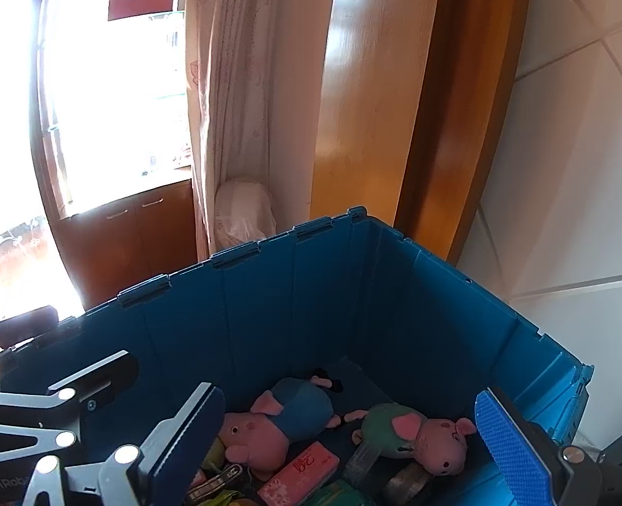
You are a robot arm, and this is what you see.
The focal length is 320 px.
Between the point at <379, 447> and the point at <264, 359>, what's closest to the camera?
point at <379, 447>
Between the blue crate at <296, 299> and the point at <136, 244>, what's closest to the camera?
blue crate at <296, 299>
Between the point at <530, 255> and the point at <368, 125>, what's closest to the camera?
point at <530, 255>
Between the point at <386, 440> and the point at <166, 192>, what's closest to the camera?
point at <386, 440>
